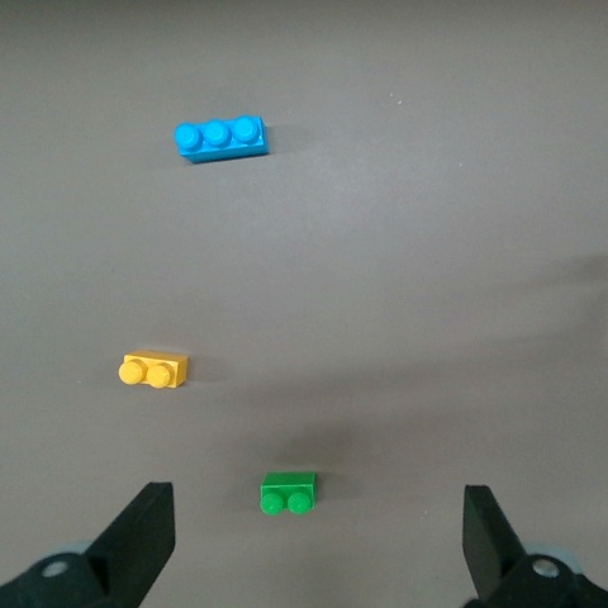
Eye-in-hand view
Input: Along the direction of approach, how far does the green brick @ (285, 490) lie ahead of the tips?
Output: 402 millimeters.
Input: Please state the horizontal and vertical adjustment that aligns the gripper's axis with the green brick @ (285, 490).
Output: Left 69 millimeters / down 189 millimeters.
